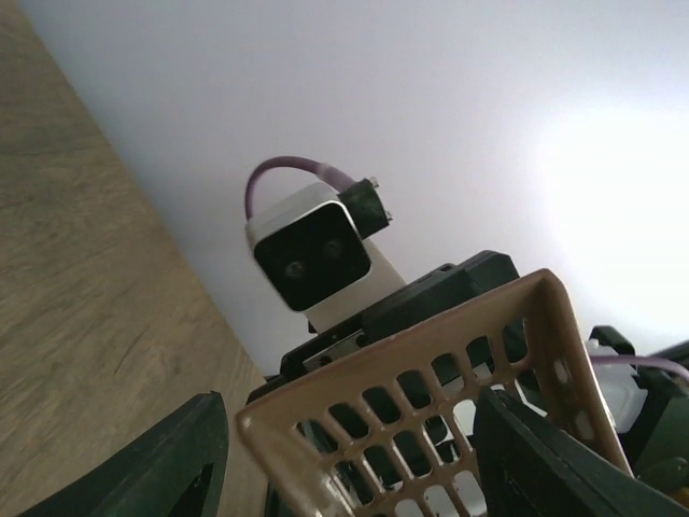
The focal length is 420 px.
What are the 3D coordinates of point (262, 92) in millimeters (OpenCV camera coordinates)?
(-112, -220, 544)

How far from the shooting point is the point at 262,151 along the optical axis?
570 mm

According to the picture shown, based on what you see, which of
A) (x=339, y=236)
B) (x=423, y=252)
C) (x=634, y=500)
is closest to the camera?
(x=634, y=500)

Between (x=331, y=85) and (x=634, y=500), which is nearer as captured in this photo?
(x=634, y=500)

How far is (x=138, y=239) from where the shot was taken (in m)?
0.47

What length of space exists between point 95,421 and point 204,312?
0.795 feet

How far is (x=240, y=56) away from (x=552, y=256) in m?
0.54

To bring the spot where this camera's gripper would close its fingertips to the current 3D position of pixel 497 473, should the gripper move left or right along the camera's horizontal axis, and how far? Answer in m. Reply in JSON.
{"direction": "right", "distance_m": 0.028}

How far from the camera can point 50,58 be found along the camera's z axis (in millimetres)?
460

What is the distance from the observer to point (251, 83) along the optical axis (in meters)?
0.54

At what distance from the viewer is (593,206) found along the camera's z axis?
636 millimetres

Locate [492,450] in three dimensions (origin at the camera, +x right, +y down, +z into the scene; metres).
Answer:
(0.029, 0.038, 0.084)

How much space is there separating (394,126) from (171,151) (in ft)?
0.99

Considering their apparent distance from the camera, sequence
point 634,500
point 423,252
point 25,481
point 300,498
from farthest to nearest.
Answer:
point 423,252, point 25,481, point 300,498, point 634,500

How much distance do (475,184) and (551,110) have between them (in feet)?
0.47

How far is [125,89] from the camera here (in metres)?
0.53

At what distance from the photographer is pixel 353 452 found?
12.7 cm

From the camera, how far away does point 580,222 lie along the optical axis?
64.4 centimetres

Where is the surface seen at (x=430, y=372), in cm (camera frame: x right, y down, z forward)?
(2.2, 2.9, 11.2)

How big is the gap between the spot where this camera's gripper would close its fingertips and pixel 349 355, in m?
0.01

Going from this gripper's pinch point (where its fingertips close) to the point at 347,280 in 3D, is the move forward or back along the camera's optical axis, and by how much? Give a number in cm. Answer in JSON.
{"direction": "forward", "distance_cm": 8.8}

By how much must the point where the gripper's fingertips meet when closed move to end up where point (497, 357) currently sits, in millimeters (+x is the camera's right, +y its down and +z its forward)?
(41, -8, 23)

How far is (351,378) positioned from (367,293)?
0.10 meters

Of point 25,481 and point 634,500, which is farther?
point 25,481

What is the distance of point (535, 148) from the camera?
59.6 cm

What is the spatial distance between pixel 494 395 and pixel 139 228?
0.49 meters

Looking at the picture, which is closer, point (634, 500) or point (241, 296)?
point (634, 500)
